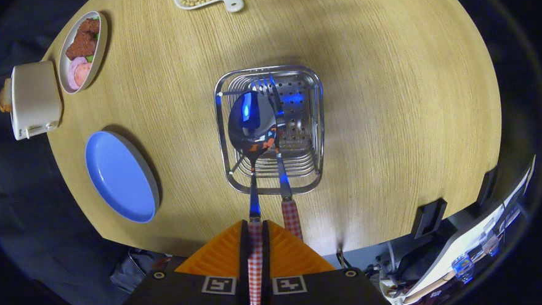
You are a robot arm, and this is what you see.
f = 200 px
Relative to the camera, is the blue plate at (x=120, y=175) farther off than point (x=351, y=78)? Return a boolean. true
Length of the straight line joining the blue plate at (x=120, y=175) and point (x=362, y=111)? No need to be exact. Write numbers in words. forty-four centimetres
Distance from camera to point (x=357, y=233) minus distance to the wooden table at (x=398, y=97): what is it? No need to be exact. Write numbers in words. nine centimetres
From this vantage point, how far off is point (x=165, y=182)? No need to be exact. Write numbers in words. thirty-one centimetres
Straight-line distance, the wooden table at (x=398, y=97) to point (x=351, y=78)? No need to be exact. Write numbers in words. seven centimetres
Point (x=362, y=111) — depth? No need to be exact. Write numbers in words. twenty-three centimetres
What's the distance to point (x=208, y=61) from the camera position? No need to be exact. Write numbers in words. twenty-three centimetres
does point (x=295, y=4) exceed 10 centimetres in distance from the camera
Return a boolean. true
